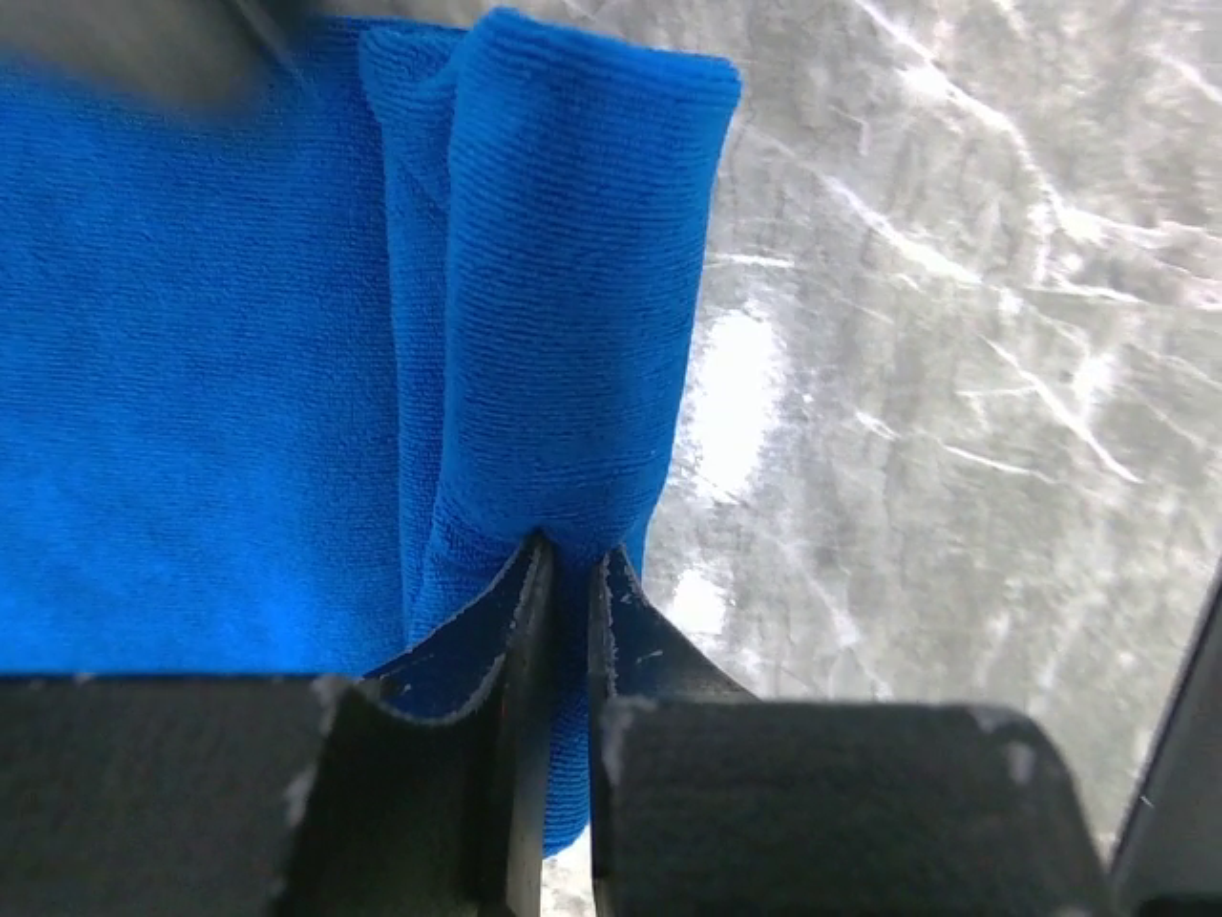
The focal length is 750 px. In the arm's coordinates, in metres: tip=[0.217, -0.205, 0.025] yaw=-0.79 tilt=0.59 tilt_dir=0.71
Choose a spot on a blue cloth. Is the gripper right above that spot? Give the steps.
Blue cloth: pixel (350, 335)
Going straight down, the gripper lands at: (578, 521)
Offset right in the image ~ -0.045 m
Offset up in the image ~ 0.041 m
Image right, in the arm's axes = (cos(yaw), sin(yaw)) = (cos(-0.79), sin(-0.79)) = (0.704, -0.710)
Image up, in the arm's axes = (-sin(yaw), cos(yaw)) = (0.710, 0.704)
Move = offset right * image right + offset up * image up = -0.045 * (0.704, -0.710) + 0.041 * (0.710, 0.704) = (-0.003, 0.061) m
Goal = tip + move = (0.217, -0.205) + (-0.003, 0.061) = (0.214, -0.144) m
Distance to move = sqrt((-0.003)**2 + 0.061**2) = 0.061 m
Lined up (within 0.02 m)? 0.061 >= 0.02, so no
